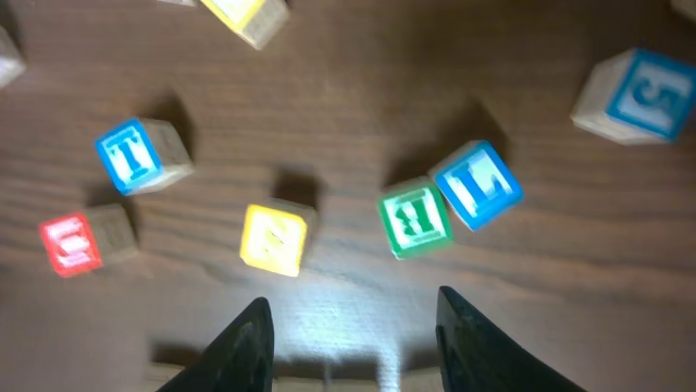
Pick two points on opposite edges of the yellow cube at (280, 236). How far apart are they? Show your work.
True span ≈ 3.3 cm
Edge pixels: (243, 227), (304, 243)
Apparent span = √((304 - 243)² + (243 - 227)²) = 63 px
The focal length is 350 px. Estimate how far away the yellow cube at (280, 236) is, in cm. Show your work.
Depth = focal length × true span / apparent span = 350 × 3.3 / 63 = 18.3 cm
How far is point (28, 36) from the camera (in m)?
0.220
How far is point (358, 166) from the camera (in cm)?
20.0
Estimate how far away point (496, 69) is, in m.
0.186
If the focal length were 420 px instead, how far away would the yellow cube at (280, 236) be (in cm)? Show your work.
Depth = focal length × true span / apparent span = 420 × 3.3 / 63 = 22.0 cm
